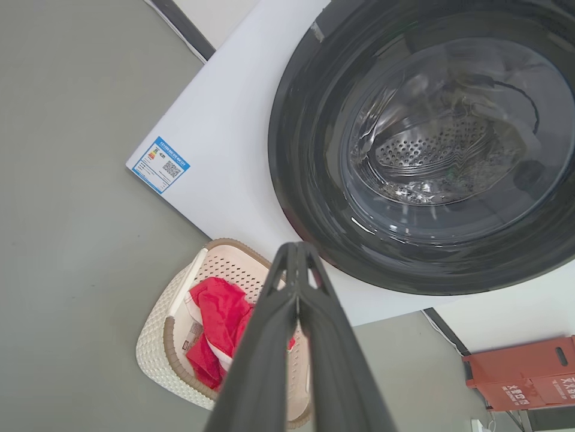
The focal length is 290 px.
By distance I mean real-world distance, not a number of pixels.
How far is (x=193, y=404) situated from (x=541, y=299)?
1553mm

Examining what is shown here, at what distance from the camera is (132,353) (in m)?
0.46

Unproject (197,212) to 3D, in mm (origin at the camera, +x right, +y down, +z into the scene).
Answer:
(-177, -6, 593)

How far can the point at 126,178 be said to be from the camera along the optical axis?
580 millimetres

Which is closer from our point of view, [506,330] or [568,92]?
[568,92]

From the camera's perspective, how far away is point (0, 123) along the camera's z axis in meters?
0.46

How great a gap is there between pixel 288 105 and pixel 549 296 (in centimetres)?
156.1

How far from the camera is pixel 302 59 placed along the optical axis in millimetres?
361

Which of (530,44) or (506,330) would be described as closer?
(530,44)

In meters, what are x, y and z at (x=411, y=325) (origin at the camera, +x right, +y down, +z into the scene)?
(0.554, 0.493, 1.288)

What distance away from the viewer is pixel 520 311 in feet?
4.44

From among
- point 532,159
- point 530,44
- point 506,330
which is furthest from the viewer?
point 506,330

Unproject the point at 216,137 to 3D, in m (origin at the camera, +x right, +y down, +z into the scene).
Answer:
(-0.113, -0.124, 0.479)

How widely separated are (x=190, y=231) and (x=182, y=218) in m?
0.03

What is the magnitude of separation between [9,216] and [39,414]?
0.27 m

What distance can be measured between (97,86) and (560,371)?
224.2cm

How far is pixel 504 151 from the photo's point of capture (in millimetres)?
433

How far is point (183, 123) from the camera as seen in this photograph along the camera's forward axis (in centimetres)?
47.8

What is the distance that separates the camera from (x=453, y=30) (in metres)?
0.32

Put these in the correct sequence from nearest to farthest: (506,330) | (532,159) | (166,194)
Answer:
1. (532,159)
2. (166,194)
3. (506,330)

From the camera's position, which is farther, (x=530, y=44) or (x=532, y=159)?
(x=532, y=159)

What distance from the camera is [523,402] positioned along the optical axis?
158.4 cm

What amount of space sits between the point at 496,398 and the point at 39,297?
7.283 ft
